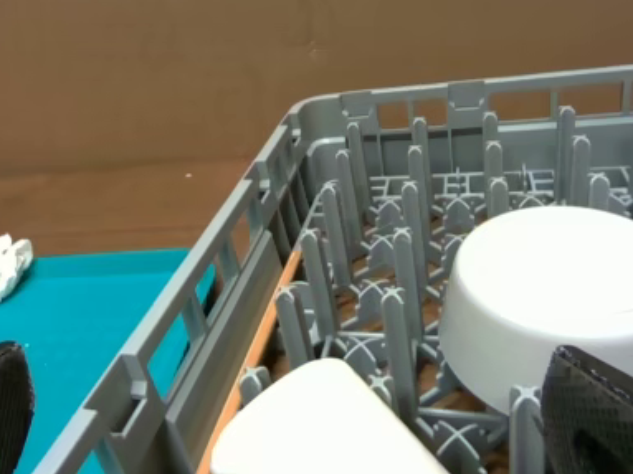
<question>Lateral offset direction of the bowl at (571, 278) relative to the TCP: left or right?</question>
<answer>The answer is right.</answer>
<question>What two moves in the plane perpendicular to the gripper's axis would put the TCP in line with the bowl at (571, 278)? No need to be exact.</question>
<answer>Go 12cm right and 6cm down.</answer>
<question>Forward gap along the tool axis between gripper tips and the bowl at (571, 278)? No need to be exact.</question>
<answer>12cm ahead.</answer>
